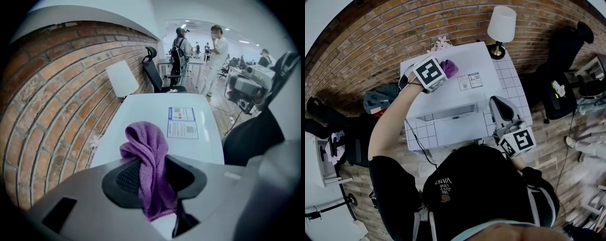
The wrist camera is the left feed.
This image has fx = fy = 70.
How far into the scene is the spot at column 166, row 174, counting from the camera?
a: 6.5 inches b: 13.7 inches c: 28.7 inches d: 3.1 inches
d
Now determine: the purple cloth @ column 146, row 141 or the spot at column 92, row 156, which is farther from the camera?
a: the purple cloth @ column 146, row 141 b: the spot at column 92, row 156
b
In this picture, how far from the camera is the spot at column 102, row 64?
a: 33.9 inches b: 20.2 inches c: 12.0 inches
c
